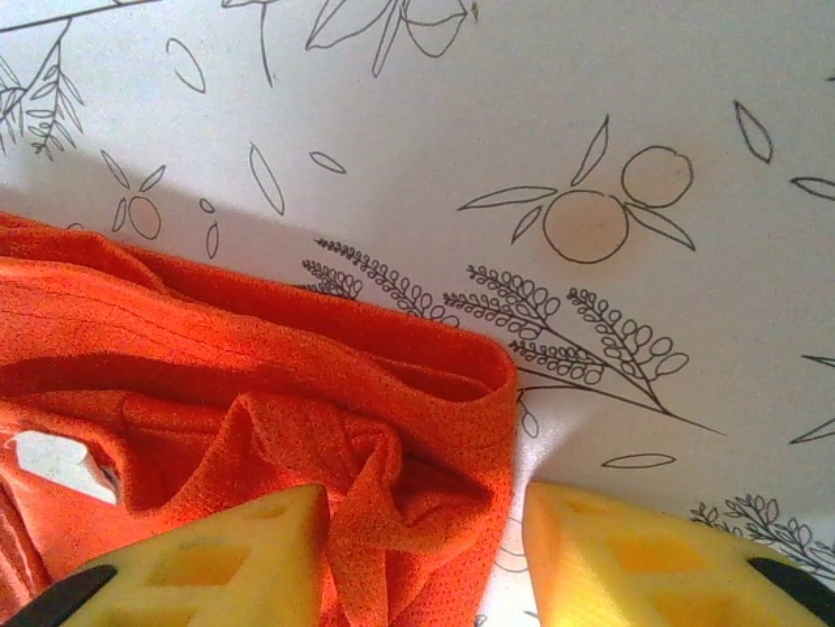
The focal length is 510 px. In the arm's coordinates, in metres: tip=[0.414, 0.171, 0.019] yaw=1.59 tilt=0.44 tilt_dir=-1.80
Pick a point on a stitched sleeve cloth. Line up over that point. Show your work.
Stitched sleeve cloth: pixel (225, 388)
Where the gripper would land: (427, 507)
Offset right in the image ~ -0.043 m
Offset up in the image ~ 0.018 m
Image right, in the arm's axes = (cos(yaw), sin(yaw)) = (cos(1.59), sin(1.59)) = (-0.019, 1.000)
Image up, in the arm's axes = (-sin(yaw), cos(yaw)) = (-1.000, -0.019)
Move = offset right * image right + offset up * image up = -0.043 * (-0.019, 1.000) + 0.018 * (-1.000, -0.019) = (-0.017, -0.043) m
Target = tip + move = (0.414, 0.171) + (-0.017, -0.043) = (0.397, 0.128) m
Distance to move = sqrt((-0.017)**2 + (-0.043)**2) = 0.046 m
Lined up already (within 0.02 m)? 0.046 >= 0.02, so no
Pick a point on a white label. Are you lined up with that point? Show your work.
White label: pixel (61, 460)
Where the gripper would land: (427, 507)
Offset right in the image ~ -0.077 m
Offset up in the image ~ 0.001 m
Image right, in the arm's axes = (cos(yaw), sin(yaw)) = (cos(1.59), sin(1.59)) = (-0.019, 1.000)
Image up, in the arm's axes = (-sin(yaw), cos(yaw)) = (-1.000, -0.019)
Move = offset right * image right + offset up * image up = -0.077 * (-0.019, 1.000) + 0.001 * (-1.000, -0.019) = (0.000, -0.077) m
Target = tip + move = (0.414, 0.171) + (0.000, -0.077) = (0.414, 0.094) m
Distance to move = sqrt(0.000**2 + (-0.077)**2) = 0.077 m
Lined up (within 0.02 m)? 0.077 >= 0.02, so no
